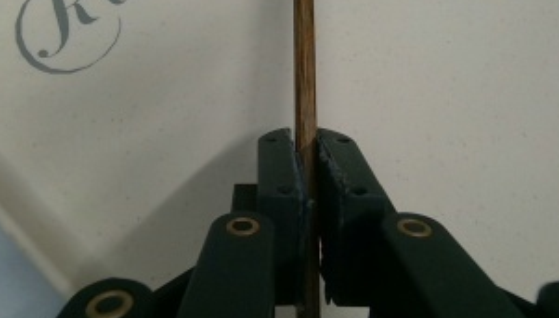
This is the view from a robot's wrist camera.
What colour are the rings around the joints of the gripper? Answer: Gold or brass
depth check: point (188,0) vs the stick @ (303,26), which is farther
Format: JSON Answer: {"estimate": "point (188,0)"}
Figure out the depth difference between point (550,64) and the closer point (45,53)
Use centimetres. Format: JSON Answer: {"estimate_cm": 3.9}
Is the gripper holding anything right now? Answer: Yes, it has a thin brown stick pinched between its two jaws.
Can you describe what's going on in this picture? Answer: A dark robot gripper is closed around a thin brown rod that looks like wood. Behind it is a pale, lightly speckled surface with part of some decorative lettering in the upper left. The gripper casts a soft shadow on the surface.
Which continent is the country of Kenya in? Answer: Kenya is in Africa.
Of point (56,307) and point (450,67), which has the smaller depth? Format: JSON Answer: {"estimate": "point (56,307)"}
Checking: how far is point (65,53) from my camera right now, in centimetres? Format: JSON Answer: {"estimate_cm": 11.8}
